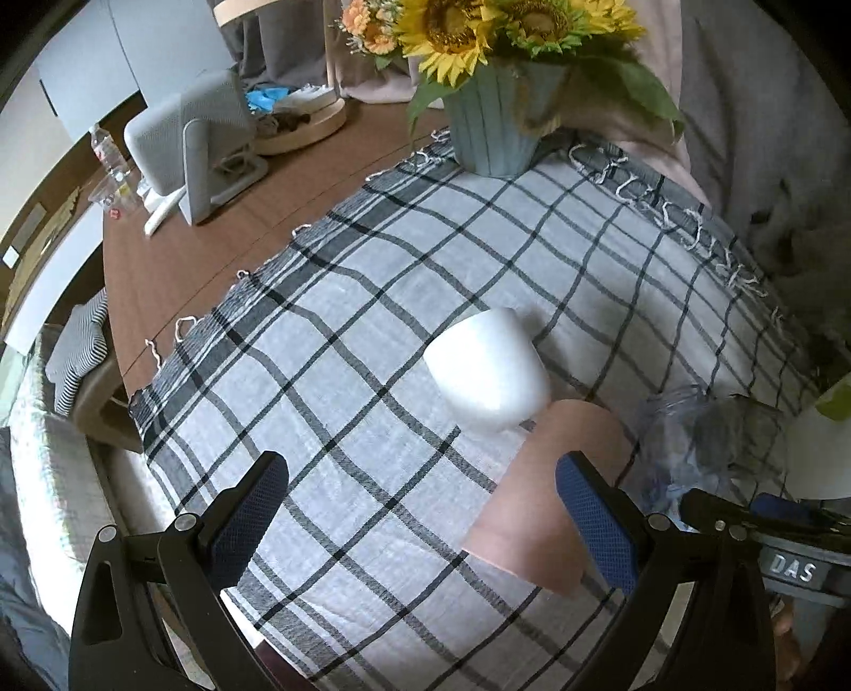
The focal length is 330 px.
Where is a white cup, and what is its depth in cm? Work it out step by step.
Location: (489, 372)
Opposite edges: (462, 321), (516, 425)
Apparent span = √((516 − 462)² + (425 − 321)²) = 117 px
True span ≈ 6.5 cm
Depth = focal length × true span / apparent span = 330 × 6.5 / 117 = 18.3 cm
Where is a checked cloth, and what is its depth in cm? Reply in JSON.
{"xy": [636, 296], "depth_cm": 26.0}
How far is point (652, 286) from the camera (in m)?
0.264
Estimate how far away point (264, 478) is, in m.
0.087
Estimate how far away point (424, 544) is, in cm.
19.0
